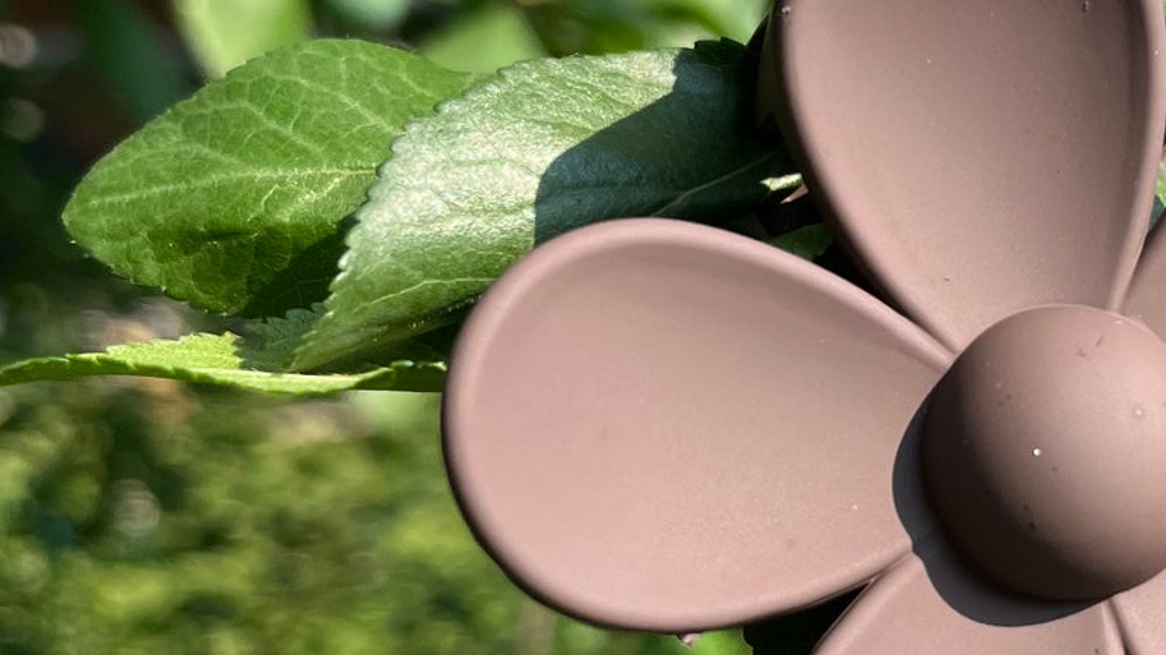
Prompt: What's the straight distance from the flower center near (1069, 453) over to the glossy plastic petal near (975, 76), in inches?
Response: about 1.0 in

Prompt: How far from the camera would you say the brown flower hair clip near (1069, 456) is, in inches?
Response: about 6.1 in

